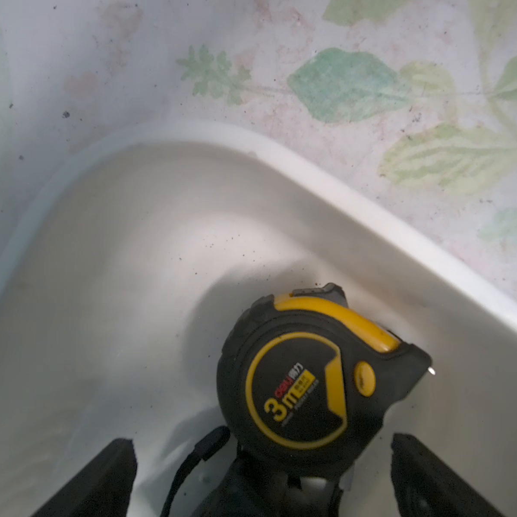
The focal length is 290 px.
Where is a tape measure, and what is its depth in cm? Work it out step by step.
Location: (315, 372)
Edge pixels: (250, 452), (356, 313)
Span in pixels = sqrt((356 - 250)**2 + (452 - 313)**2) = 175 px
True span ~ 5.7 cm
Distance = focal length * true span / span in pixels = 290 * 5.7 / 175 = 9.4 cm
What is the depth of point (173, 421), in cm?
13.7
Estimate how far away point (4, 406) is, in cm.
14.6
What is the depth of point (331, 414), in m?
0.093
